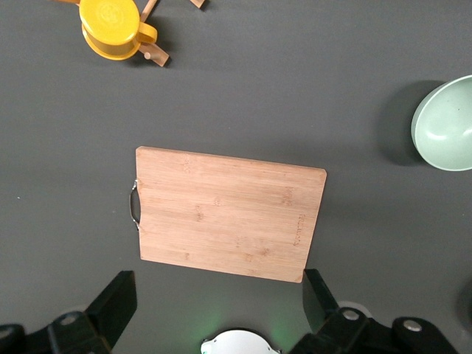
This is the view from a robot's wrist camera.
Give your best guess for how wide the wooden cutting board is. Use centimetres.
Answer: 32.5 cm
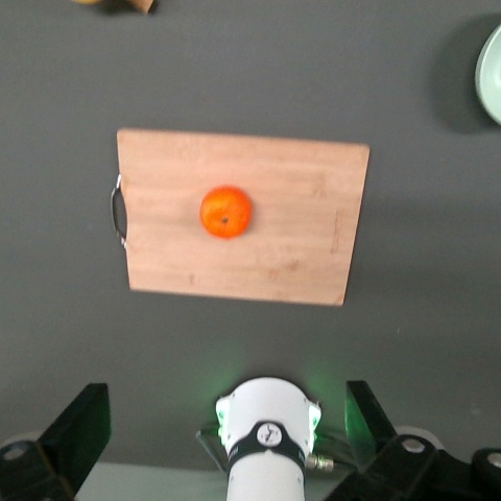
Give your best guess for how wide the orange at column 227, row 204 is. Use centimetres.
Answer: 6.6 cm
